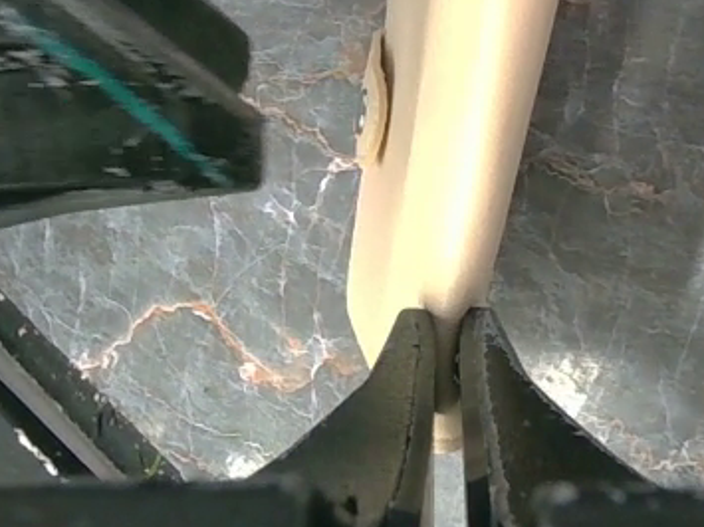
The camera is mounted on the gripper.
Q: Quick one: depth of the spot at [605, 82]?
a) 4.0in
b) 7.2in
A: b
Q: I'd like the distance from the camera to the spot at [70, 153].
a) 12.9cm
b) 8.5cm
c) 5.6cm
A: a
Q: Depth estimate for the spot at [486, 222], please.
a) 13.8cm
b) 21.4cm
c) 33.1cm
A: a
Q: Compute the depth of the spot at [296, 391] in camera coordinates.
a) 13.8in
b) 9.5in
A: b
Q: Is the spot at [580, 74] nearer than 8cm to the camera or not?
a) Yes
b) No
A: b
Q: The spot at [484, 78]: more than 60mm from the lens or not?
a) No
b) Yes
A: b
